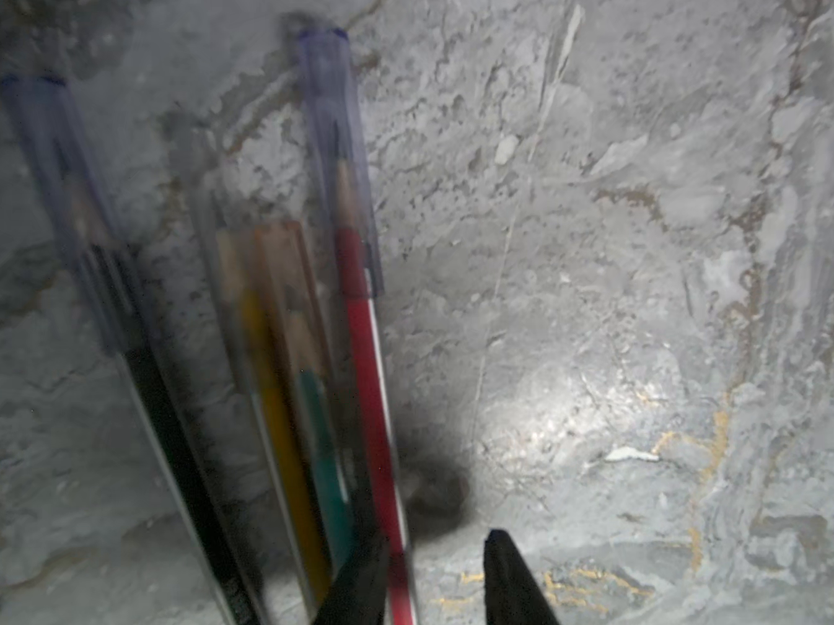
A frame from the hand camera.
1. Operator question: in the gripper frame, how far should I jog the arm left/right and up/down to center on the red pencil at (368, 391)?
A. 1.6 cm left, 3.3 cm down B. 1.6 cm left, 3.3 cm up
B
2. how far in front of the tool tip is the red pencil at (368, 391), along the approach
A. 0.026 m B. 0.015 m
B
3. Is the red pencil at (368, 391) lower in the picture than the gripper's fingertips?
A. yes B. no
B
